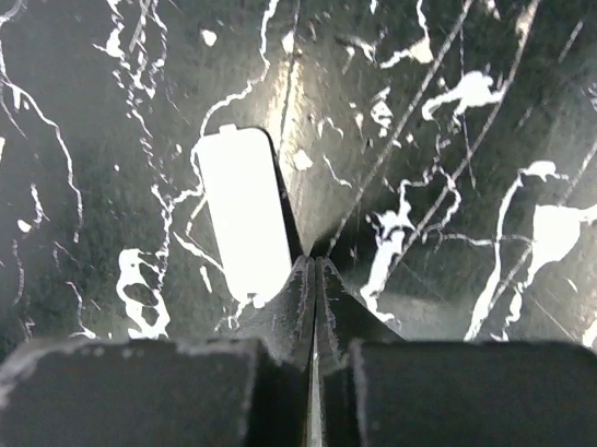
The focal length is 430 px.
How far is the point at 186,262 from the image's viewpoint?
17.2 centimetres

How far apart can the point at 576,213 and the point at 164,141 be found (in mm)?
136

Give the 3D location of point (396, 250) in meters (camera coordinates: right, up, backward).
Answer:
(0.033, -0.009, -0.141)

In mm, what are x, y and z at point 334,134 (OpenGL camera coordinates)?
(11, 28, -134)

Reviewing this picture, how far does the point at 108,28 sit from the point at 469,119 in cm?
12.2

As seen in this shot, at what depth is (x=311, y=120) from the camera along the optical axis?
13.5 cm

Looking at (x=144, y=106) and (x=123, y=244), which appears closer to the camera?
(x=144, y=106)

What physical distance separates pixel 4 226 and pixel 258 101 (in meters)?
0.14

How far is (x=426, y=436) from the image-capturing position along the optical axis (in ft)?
0.10

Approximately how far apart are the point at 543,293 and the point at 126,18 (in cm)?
16.2

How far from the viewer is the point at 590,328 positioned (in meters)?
0.13

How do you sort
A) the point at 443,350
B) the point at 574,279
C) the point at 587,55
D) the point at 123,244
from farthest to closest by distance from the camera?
the point at 123,244
the point at 574,279
the point at 587,55
the point at 443,350

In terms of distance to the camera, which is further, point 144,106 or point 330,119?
point 144,106

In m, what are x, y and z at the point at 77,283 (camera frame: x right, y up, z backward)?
(-0.099, -0.027, -0.198)

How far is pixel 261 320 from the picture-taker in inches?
3.62

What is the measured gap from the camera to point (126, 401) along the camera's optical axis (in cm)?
3.2

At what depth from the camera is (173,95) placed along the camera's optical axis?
0.484 ft

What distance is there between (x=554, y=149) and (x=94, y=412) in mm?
124

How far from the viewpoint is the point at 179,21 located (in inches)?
5.40

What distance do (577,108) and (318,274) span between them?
8.4 centimetres

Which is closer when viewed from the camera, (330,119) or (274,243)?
(330,119)

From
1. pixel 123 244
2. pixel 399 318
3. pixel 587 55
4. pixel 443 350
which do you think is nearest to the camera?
pixel 443 350

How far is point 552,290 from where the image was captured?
0.13 metres
